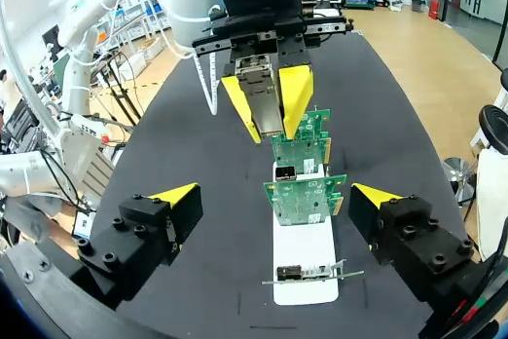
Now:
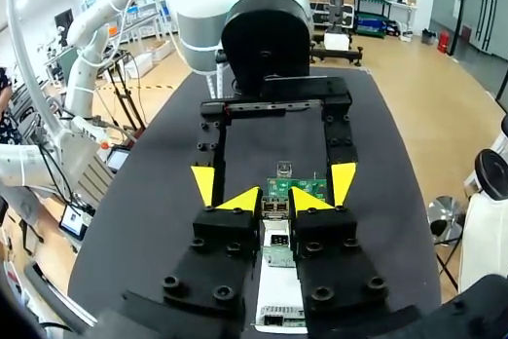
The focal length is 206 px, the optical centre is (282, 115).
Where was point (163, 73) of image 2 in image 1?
[157, 70]
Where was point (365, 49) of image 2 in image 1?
[356, 20]
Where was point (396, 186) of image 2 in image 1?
[404, 133]
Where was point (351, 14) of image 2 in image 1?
out of view
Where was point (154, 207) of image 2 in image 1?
[157, 185]
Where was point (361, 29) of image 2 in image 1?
[350, 3]
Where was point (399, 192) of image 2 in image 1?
[408, 139]
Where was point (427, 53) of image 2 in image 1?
[419, 20]
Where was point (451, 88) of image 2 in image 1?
[446, 52]
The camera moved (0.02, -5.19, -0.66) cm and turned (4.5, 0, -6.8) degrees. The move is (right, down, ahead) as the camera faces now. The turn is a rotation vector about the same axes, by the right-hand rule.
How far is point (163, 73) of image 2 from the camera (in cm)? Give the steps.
In image 1: (157, 70)
Lens distortion: too large to triangulate
Estimated depth ≈ 246.7 cm
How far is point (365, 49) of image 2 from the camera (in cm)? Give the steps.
In image 1: (356, 20)
Lens distortion: too large to triangulate
Estimated depth ≈ 282.9 cm
